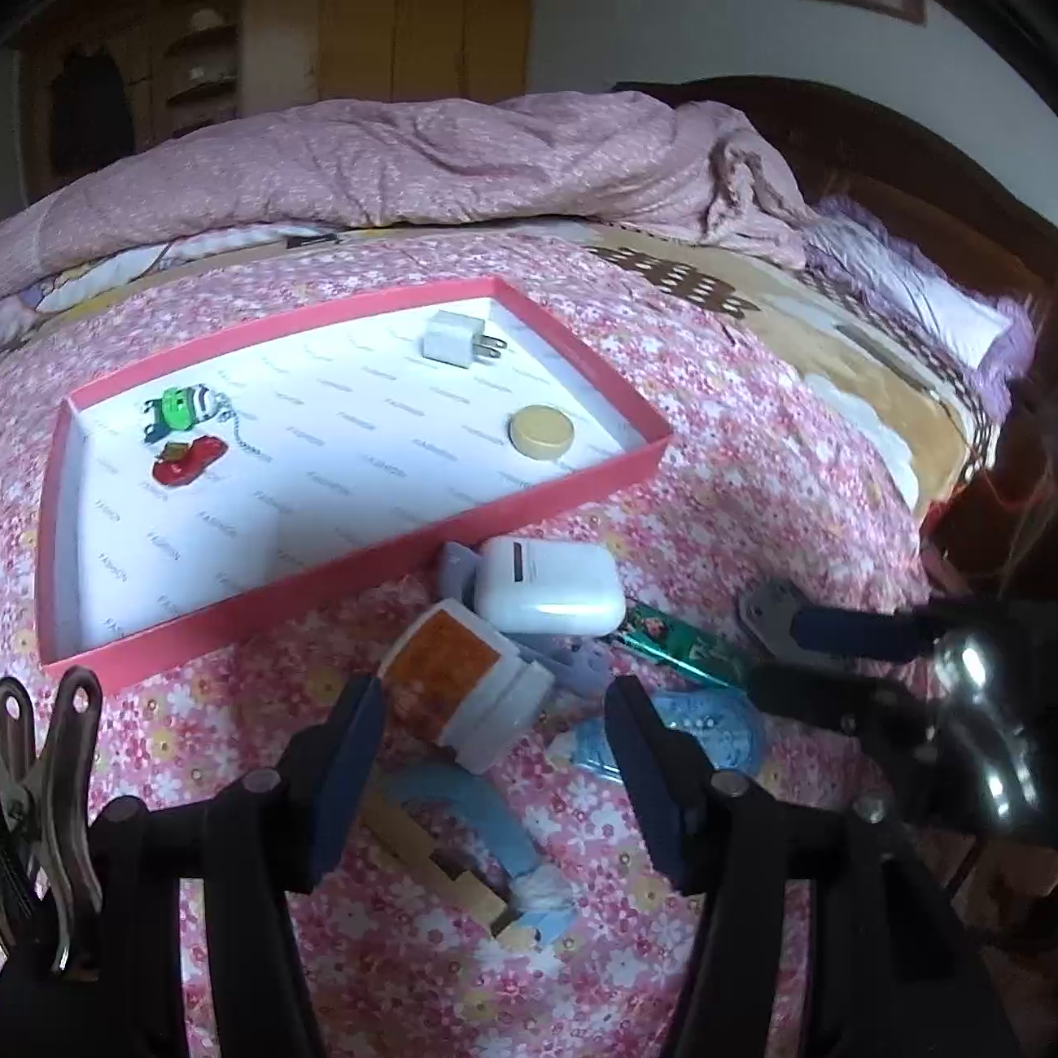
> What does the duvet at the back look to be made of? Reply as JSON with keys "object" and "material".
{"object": "duvet", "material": "fabric"}
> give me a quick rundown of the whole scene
An open gripper is over a bed with a pink floral sheet, facing a pile of small items that includes a white bottle with an orange label and a white earbud case. Behind the pile is a shallow pink-rimmed box with a white inside, holding a plug adapter, a round tan disc and a couple of small trinkets. A bunched-up pink duvet and wooden furniture are in the background.
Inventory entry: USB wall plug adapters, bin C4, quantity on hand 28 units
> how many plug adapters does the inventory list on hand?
The inventory lists 28 units on hand.
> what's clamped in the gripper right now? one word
Nothing
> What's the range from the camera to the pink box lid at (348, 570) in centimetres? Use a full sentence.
The picture puts the pink box lid at (348, 570) at a depth of 16.5cm.
